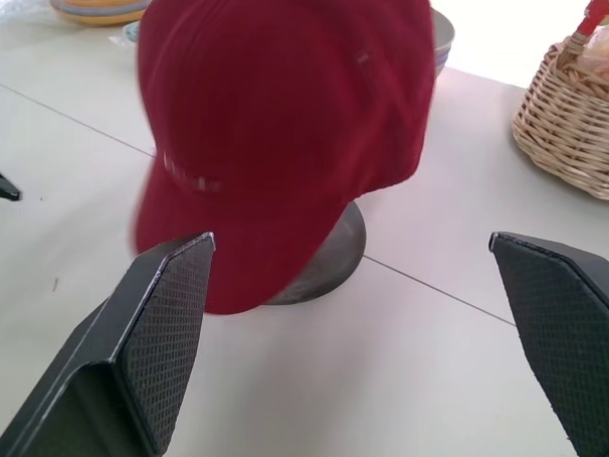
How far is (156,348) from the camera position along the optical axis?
6.5 centimetres

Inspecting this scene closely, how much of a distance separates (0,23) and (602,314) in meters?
0.88

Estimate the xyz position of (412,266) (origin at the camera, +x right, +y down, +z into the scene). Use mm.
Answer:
(95, 33, 351)

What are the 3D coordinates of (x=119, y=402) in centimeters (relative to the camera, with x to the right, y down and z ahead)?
(-2.7, 2.5, 5.7)

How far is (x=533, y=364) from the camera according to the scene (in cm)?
8.5

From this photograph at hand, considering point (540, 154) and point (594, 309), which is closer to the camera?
point (594, 309)

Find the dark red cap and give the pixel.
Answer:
[278, 115]

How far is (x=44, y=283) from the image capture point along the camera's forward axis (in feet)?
1.02

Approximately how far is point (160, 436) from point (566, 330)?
74mm

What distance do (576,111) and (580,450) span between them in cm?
42.3

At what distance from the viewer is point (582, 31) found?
390 millimetres

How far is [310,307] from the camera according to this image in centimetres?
31.6

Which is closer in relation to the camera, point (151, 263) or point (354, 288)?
point (151, 263)

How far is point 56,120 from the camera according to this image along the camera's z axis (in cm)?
46.7

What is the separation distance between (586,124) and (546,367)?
40.4cm

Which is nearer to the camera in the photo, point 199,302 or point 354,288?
point 199,302

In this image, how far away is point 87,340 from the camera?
2.24 inches

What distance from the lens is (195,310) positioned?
0.09 metres
